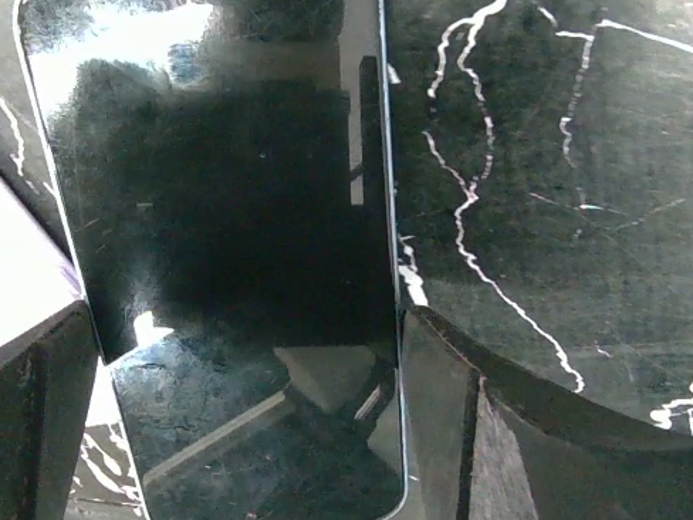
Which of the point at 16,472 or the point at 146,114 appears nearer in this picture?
the point at 16,472

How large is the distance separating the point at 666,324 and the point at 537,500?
100mm

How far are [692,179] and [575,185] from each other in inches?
0.86

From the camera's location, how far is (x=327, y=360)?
0.146 m

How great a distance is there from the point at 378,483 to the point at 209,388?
0.051 meters

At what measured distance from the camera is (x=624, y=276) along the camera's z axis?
15.2 centimetres

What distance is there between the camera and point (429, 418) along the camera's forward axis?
0.408 feet

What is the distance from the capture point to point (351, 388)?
5.90 inches

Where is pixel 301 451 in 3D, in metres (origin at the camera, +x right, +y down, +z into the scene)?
(-0.012, 0.048, 0.156)

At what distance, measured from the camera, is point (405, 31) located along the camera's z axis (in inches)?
4.97

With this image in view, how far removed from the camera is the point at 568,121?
13.1 centimetres

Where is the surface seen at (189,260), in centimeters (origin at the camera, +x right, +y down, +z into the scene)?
(-3.5, 0.0, 13.4)

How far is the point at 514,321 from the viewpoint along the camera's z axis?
0.553 feet

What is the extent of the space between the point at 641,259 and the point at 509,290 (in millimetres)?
31

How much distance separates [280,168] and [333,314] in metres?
0.036

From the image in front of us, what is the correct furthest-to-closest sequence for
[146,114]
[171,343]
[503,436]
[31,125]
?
[31,125]
[171,343]
[146,114]
[503,436]

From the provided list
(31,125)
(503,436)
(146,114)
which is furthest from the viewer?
(31,125)

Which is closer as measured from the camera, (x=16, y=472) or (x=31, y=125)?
(x=16, y=472)

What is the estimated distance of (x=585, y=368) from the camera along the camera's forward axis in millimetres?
173

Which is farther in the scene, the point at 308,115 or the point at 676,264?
the point at 676,264

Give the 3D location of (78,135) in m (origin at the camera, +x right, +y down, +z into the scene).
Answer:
(-0.055, -0.026, 0.121)

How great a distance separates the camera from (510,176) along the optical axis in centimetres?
14.2
